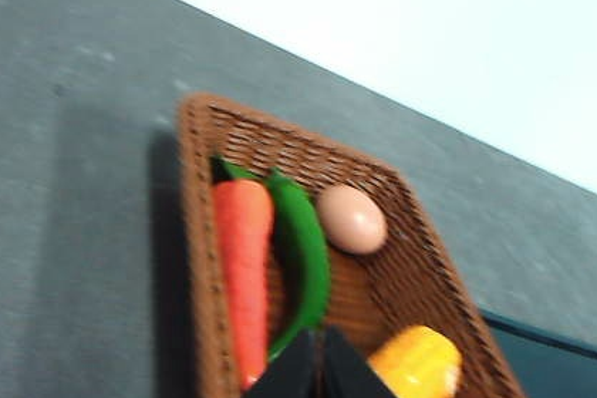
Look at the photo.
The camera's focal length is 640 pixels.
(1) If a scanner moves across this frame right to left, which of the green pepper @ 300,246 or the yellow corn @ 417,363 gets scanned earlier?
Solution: The yellow corn.
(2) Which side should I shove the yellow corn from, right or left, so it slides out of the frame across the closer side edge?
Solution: Left.
